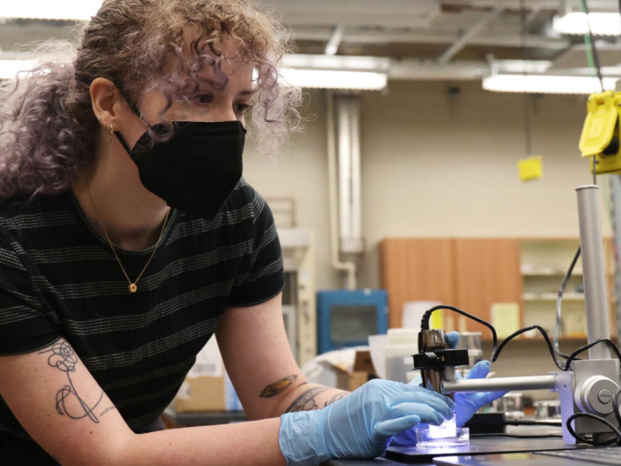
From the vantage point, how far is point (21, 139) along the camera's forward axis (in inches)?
46.6

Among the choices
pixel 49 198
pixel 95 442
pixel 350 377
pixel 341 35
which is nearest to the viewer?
pixel 95 442

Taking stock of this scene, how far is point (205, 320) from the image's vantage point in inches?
49.4

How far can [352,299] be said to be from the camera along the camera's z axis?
5463 millimetres

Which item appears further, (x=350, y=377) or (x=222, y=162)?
(x=350, y=377)

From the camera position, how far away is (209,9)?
109 cm

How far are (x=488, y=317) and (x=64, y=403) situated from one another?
5.11 metres

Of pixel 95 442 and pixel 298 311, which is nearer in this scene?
pixel 95 442

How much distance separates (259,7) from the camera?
4.34 feet

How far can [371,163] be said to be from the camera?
6.33 m

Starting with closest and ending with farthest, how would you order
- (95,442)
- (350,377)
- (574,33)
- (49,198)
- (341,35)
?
(95,442) < (49,198) < (350,377) < (574,33) < (341,35)

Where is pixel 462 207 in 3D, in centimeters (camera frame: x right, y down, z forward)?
(134, -23, 644)

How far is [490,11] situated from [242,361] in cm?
436

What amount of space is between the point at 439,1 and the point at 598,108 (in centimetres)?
338

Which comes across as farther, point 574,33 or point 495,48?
point 495,48

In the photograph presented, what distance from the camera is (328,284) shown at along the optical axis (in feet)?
20.2

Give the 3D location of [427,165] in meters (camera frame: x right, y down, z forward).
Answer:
(1.03, -0.60, 6.42)

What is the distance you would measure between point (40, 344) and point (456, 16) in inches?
190

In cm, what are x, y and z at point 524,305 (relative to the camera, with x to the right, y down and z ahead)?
(170, 57, 580)

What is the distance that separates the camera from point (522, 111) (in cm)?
658

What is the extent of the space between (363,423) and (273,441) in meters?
0.12

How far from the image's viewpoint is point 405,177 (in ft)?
20.9

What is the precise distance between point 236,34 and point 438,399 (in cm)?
60
